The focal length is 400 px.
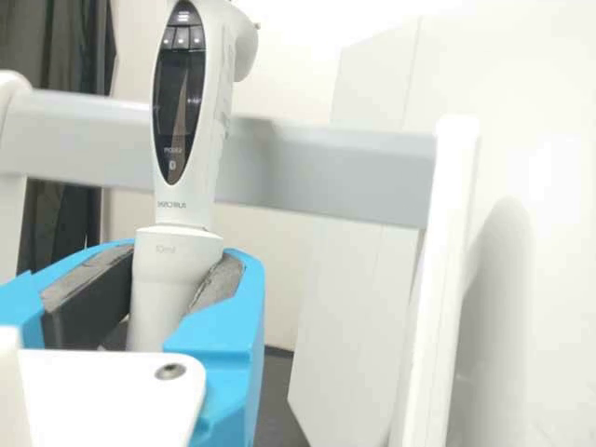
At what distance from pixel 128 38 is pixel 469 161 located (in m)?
0.998

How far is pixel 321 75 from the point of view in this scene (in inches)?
36.78

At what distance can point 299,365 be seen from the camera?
0.492 meters

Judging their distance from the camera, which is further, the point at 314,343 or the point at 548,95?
the point at 314,343

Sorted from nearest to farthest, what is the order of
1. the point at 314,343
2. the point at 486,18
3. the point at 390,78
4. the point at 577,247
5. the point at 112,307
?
the point at 112,307 < the point at 577,247 < the point at 486,18 < the point at 390,78 < the point at 314,343

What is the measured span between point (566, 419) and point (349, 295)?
8.26 inches

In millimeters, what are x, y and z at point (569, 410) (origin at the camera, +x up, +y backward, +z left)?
(-91, -198, -129)

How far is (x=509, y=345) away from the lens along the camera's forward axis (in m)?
0.231

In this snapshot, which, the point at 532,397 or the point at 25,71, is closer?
the point at 532,397

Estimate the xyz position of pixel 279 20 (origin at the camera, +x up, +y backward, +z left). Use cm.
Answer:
(46.4, -93.6, 5.0)

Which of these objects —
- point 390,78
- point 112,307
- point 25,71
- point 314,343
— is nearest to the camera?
point 112,307

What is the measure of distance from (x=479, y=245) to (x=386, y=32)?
22.2 centimetres

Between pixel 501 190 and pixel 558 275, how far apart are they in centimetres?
5.9

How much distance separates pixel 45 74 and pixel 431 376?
105.4 cm

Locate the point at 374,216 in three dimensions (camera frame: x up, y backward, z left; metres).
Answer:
(0.004, -0.215, -0.039)

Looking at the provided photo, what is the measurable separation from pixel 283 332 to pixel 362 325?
729mm

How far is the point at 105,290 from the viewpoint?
10.7cm

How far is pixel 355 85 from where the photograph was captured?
1.378 ft

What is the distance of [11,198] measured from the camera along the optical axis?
0.838 feet

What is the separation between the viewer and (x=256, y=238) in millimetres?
1041

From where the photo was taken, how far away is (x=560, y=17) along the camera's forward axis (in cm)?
21.1

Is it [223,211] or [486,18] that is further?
[223,211]

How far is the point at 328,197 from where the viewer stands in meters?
0.218
